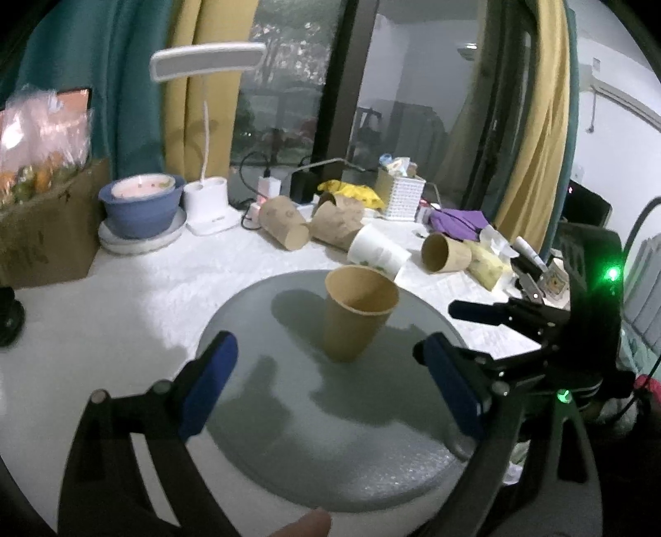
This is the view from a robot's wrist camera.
Operator: Could you tell me how long the brown paper cup is in the real world? I need it in centimeters. Roughly is fine. Say it as you would aloud.
Robot: nine centimetres
Operator: narrower than 8.5 centimetres, the brown paper cup? True or false?
Robot: true
Operator: the depth at the brown paper cup? I need it in centimeters. Roughly is fine. Say it as you would aloud.
Robot: twenty centimetres
